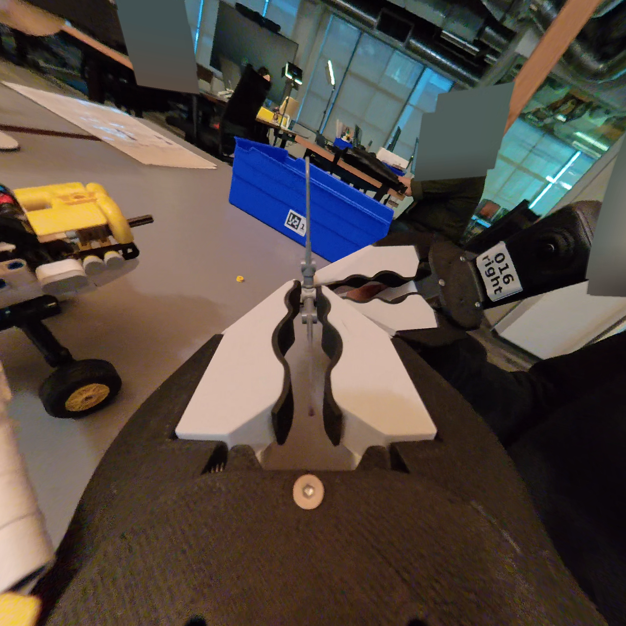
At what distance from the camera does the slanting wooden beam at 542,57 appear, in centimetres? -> 195.9 centimetres, roughly.
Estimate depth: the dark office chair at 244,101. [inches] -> Its depth is about 80.6 inches.
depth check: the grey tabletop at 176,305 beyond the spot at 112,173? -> no
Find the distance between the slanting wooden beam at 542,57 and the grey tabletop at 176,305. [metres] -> Close to 3.151 metres.
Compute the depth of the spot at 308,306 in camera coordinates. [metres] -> The depth is 0.138 metres.
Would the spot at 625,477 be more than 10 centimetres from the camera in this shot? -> yes
